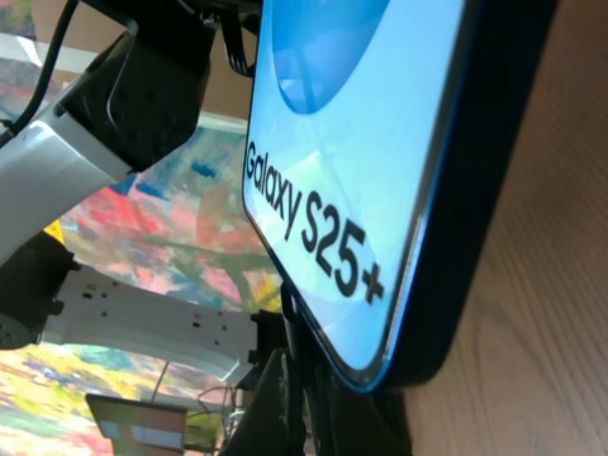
**Less than 3.9 inches between the lens and the spot at pixel [58, 157]?
A: Yes
B: No**
B

**Less than 8 inches between the lens and the spot at pixel [564, 427]?
A: Yes
B: No**
B

**Less than 19 inches between the lens and the spot at pixel [62, 209]?
A: No
B: Yes**
B

**Less than 20 inches between the lens and the spot at pixel [164, 215]?
A: No
B: Yes**
A

**Less than 6 inches between the lens and the spot at pixel [115, 66]?
A: Yes
B: No**
B

